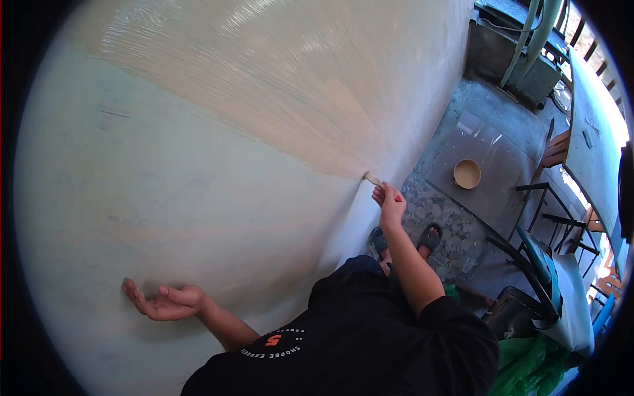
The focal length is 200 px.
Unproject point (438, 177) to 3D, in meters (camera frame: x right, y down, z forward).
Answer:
(0.766, -0.105, 1.211)

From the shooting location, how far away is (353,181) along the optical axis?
578 millimetres

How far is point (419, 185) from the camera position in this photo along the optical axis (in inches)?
50.31

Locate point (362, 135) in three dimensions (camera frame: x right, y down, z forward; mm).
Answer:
(89, -134, 456)

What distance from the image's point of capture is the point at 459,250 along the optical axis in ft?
3.703

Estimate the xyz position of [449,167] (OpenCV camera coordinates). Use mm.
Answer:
(854, -177, 1192)

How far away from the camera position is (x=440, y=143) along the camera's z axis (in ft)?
4.002

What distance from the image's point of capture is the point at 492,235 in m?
1.010

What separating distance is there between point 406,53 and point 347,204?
1.590ft

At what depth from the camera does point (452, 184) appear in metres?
1.166

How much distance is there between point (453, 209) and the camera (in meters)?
1.167

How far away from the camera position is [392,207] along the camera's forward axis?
0.513 meters

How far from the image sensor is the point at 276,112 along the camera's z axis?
0.234 m

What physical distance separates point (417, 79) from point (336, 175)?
0.417 metres

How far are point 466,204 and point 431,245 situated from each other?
37.8cm
